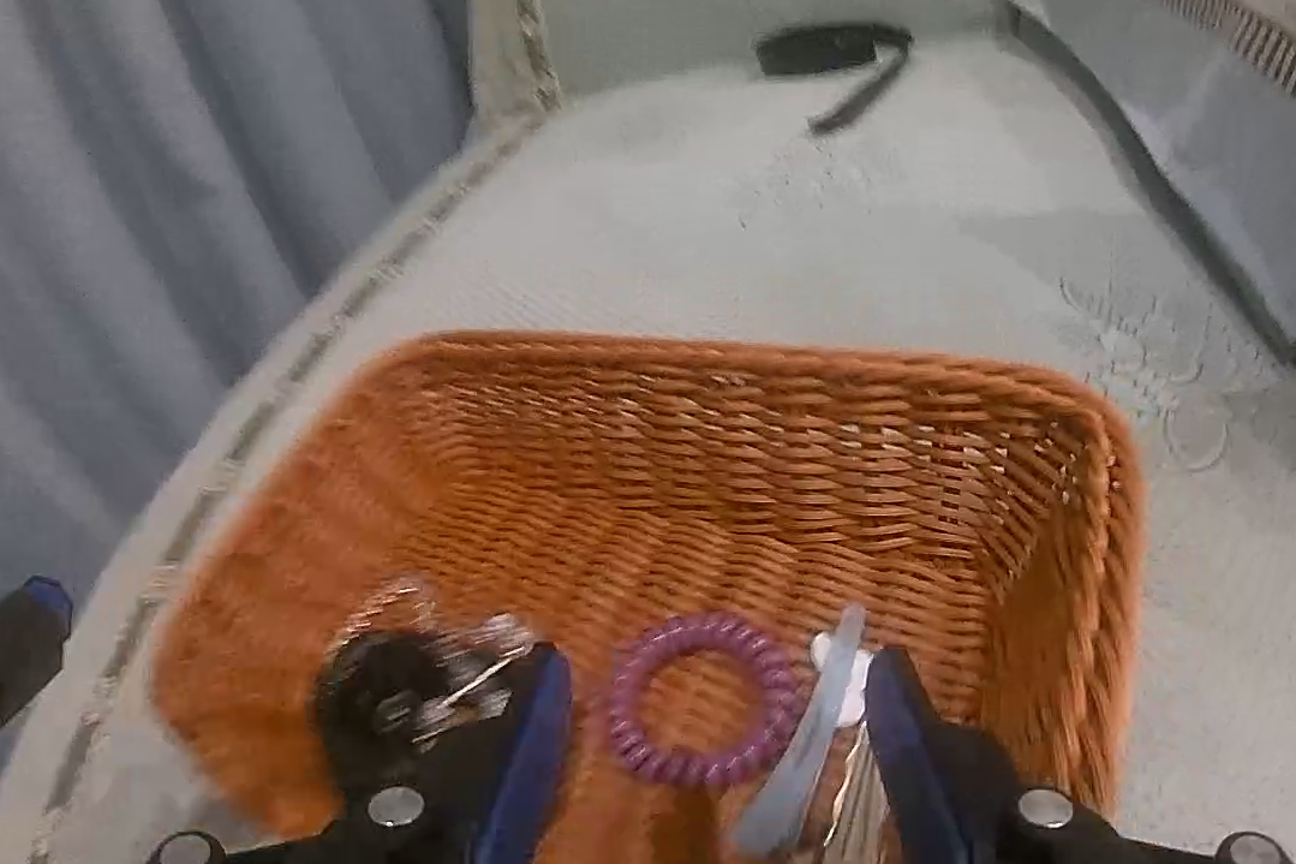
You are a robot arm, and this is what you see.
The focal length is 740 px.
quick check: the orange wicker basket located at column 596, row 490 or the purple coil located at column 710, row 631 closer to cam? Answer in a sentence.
In this photo, of the orange wicker basket located at column 596, row 490 and the purple coil located at column 710, row 631, the one closer to the camera is the purple coil.

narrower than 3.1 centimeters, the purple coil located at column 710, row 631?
No

